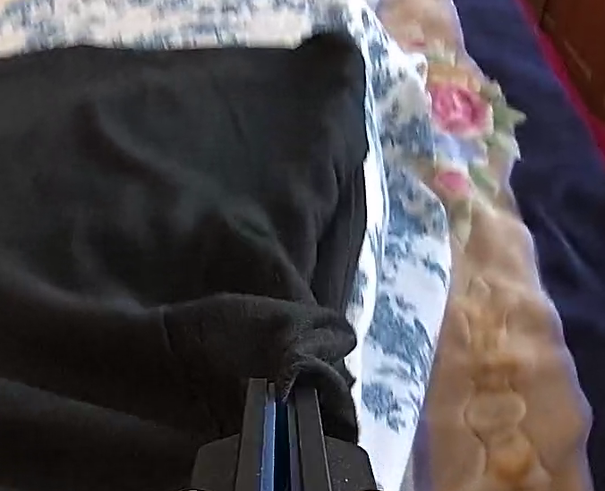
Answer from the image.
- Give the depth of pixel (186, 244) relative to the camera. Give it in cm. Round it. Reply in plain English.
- Around 21 cm.
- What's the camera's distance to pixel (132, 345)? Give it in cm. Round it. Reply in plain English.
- About 16 cm.
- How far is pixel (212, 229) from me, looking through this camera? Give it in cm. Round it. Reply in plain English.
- Somewhere near 21 cm.
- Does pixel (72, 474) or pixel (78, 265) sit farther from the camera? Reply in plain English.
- I think pixel (78, 265).
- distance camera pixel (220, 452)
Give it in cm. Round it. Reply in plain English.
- The camera is 9 cm from pixel (220, 452).
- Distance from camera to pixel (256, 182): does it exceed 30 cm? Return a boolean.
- false
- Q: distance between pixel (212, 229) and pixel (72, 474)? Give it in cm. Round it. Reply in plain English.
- My estimate is 10 cm.
